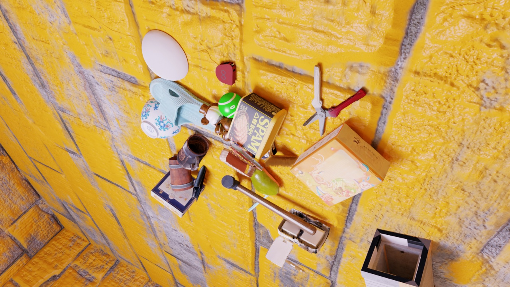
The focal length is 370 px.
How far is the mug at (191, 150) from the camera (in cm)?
117.7
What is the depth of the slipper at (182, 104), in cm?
106.4
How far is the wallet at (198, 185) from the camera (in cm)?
130.3
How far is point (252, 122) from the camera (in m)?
0.883
